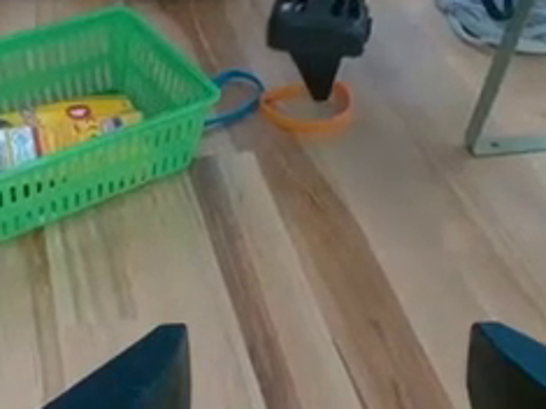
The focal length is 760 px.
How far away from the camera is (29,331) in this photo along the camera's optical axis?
1.201 feet

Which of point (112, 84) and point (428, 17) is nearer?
point (112, 84)

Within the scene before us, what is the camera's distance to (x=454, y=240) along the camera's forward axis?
0.440 m

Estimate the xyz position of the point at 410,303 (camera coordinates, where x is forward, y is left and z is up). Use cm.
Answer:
(40.3, -7.4, -5.3)

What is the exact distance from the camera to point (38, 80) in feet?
1.531

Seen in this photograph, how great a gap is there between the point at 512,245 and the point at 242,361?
0.592 feet

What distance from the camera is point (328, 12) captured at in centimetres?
42.5

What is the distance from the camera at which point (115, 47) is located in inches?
19.18

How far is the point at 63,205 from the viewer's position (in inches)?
16.17

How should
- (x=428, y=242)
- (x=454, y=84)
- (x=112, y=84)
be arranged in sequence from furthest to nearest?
(x=454, y=84), (x=112, y=84), (x=428, y=242)

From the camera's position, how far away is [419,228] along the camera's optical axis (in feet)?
1.461

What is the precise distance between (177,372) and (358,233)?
0.352 meters

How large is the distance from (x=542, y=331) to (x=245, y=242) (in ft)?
0.547

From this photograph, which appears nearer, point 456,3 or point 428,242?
point 428,242

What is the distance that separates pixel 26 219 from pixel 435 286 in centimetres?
22.3

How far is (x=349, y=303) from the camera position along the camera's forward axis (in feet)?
1.309

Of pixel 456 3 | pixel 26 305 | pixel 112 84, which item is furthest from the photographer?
pixel 456 3

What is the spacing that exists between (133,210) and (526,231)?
0.766 feet

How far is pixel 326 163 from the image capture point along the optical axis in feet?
1.572

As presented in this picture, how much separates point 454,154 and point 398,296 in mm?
135

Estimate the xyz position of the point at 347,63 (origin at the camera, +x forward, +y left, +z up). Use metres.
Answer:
(0.563, -0.056, 0.104)

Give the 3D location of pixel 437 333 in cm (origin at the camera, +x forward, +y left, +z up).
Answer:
(39.0, -8.6, -6.7)
